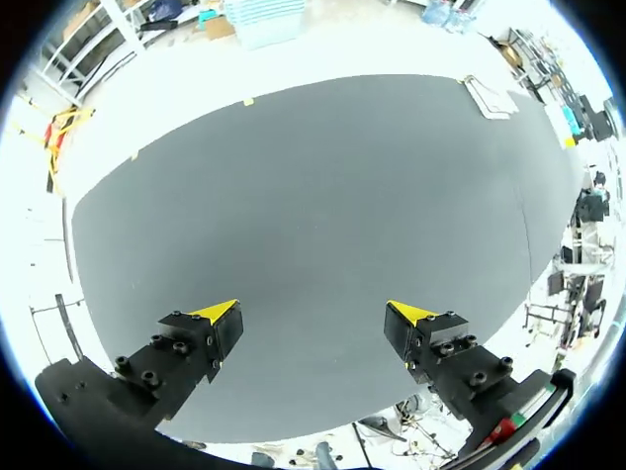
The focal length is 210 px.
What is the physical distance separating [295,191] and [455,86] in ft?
1.797

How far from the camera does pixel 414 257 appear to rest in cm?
33.0

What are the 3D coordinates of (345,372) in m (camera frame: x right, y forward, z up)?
(0.058, 0.311, -0.244)

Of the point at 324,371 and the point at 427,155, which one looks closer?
the point at 324,371

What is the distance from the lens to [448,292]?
0.332m

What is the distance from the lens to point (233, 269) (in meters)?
0.309

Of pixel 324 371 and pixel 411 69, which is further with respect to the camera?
pixel 411 69

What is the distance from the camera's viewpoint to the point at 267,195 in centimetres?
31.9

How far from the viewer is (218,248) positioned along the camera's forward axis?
1.014 feet

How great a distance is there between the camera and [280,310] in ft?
1.020

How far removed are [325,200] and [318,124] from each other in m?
0.140

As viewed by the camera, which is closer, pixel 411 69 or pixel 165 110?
pixel 165 110

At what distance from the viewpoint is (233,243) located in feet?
1.021

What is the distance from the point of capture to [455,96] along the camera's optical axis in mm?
364

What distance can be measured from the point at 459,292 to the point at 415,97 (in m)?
0.427

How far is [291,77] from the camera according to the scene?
0.332m

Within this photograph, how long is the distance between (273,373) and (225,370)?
0.290 feet

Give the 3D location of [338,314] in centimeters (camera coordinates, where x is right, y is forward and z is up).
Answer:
(4.1, 31.7, -12.6)

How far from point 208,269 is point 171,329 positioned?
0.271m

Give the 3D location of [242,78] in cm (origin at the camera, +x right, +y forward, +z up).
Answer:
(-14.4, 32.4, 32.1)

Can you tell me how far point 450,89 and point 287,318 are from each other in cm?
66.0
